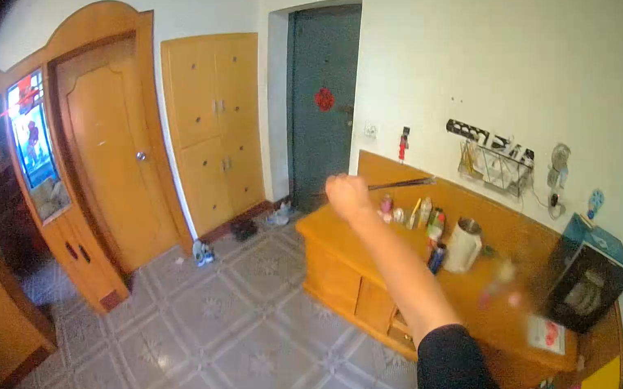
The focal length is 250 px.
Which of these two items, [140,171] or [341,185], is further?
[140,171]

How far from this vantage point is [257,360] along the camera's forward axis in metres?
1.296

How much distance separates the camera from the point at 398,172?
1.353 metres

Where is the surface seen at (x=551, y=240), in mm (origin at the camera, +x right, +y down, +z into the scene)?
(1180, 202, 799)

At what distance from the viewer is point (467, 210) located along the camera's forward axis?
111.0cm

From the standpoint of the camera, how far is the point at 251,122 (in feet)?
6.898

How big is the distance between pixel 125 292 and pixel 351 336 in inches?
73.08

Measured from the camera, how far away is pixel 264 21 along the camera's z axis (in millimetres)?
1682

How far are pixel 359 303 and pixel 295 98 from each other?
1717 mm

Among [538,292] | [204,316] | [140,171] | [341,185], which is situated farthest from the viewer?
[140,171]

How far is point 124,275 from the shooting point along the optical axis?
168.0 centimetres

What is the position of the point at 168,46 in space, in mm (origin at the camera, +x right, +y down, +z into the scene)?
(-989, -1013, 1289)

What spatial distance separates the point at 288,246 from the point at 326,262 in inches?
27.85

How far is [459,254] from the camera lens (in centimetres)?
100.8

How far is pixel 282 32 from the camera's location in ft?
5.819

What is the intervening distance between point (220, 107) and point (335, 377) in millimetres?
2044

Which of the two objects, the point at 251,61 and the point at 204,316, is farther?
the point at 251,61

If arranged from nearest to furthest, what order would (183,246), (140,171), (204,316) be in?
(204,316) < (140,171) < (183,246)

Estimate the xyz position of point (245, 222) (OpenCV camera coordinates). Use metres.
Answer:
(-0.628, 0.259, 2.331)

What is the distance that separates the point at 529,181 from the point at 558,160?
202mm

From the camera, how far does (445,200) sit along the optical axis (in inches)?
47.87

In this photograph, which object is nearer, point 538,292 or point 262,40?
point 538,292

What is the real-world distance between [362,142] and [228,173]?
1164 millimetres
